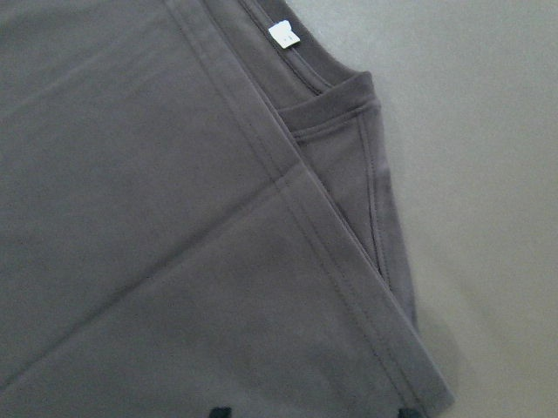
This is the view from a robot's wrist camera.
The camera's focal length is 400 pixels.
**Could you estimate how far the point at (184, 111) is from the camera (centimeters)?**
about 25.3 cm

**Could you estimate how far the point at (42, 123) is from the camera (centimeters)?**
about 27.1 cm

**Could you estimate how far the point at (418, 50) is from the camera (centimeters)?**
about 23.6 cm

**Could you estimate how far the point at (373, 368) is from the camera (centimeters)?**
about 19.9 cm

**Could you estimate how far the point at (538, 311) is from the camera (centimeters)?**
about 19.3 cm

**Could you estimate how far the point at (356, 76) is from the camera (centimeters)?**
about 23.2 cm

